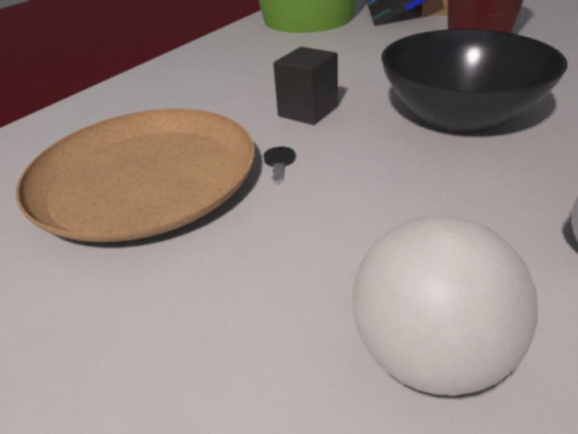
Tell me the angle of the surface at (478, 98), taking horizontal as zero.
75 deg
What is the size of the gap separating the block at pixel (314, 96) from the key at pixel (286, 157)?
0.041 m
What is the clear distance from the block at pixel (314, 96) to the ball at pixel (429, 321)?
0.183 m
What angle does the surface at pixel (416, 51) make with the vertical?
28 deg
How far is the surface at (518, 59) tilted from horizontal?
59 deg
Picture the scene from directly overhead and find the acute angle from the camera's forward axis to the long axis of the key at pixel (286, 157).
11 deg
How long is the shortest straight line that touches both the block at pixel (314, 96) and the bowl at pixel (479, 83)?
0.034 m
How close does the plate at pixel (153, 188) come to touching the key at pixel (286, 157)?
0.011 m
